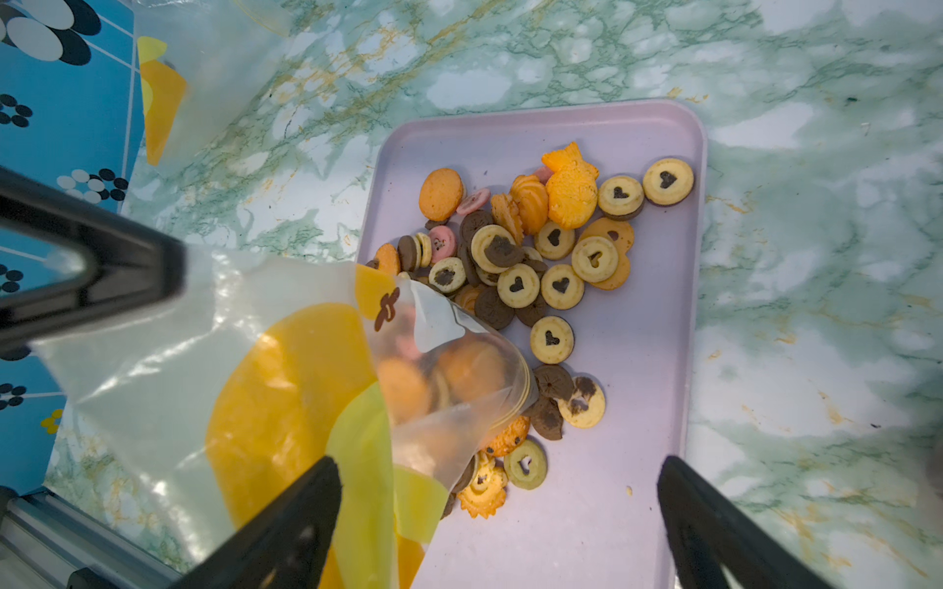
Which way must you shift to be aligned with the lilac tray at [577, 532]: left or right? right
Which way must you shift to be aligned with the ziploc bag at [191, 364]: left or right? left
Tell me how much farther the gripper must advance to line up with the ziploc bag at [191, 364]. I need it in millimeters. 7 millimeters
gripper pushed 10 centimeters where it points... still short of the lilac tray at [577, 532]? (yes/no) no
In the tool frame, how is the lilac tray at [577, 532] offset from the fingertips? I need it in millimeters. 55 millimeters right, 135 millimeters down, 60 millimeters forward
